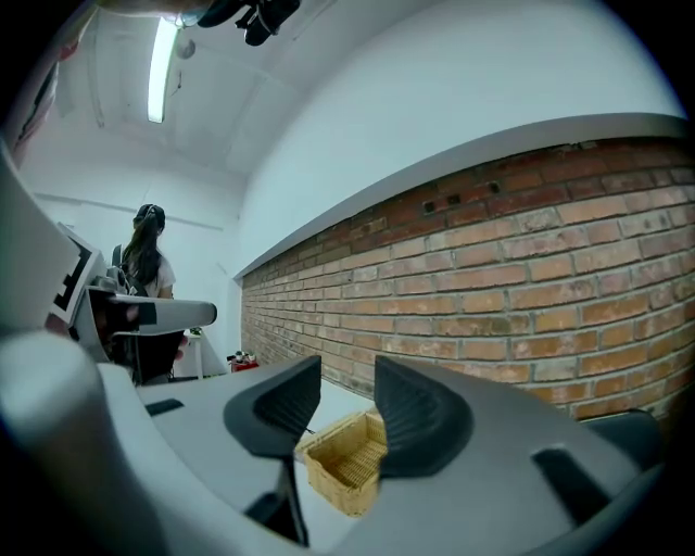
<question>How far off is the spot at pixel (363, 236) from whoever took this picture? A rough figure will do. Reply in plain English.</question>
<answer>Roughly 61 cm from the viewpoint.</answer>
<question>How far off is the spot at pixel (283, 288) from whoever took this picture? A rough figure will do. Reply in plain English.</question>
<answer>Roughly 103 cm from the viewpoint.</answer>
<question>How far off is the spot at pixel (406, 311) from whoever took this picture? A rough figure will do. Reply in plain English.</question>
<answer>Roughly 45 cm from the viewpoint.</answer>
